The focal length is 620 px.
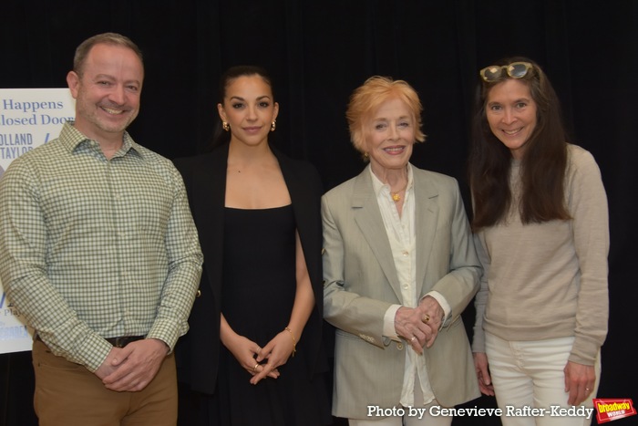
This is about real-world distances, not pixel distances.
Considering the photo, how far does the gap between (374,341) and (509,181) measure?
0.79m

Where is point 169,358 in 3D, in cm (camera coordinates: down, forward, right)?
(51, 220, -53)

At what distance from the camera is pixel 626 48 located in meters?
3.55

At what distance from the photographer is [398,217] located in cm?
242

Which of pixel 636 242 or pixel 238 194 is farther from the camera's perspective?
pixel 636 242

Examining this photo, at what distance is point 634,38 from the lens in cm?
355

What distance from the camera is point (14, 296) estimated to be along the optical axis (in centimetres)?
190

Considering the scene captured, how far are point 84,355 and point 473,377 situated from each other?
4.74 ft

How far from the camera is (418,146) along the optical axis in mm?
3467

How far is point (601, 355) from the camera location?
3.62 m

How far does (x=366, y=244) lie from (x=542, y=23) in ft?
6.61

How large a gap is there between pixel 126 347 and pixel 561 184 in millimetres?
1565

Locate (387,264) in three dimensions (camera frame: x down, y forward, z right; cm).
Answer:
(19, 234, 26)

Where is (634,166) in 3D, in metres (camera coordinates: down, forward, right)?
(-0.27, 3.57, 1.81)

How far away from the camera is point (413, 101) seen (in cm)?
247

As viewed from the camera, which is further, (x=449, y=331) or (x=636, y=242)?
(x=636, y=242)

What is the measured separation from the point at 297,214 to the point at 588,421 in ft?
4.27

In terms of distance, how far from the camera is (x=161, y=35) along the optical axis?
125 inches

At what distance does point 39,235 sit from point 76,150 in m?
0.32

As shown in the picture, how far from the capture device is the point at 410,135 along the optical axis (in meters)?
2.44

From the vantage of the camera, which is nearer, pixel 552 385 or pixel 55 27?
pixel 552 385
